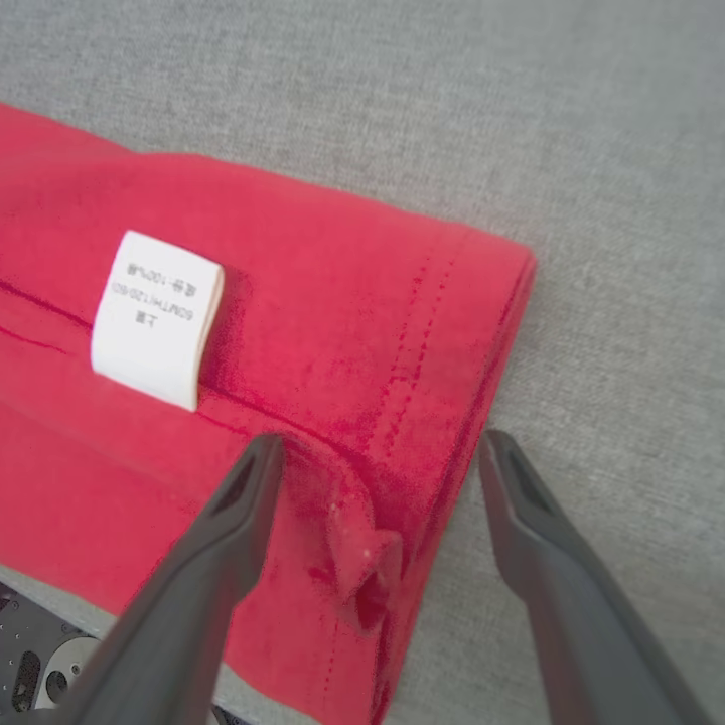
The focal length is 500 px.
The width of the white label is 0.024 meters.
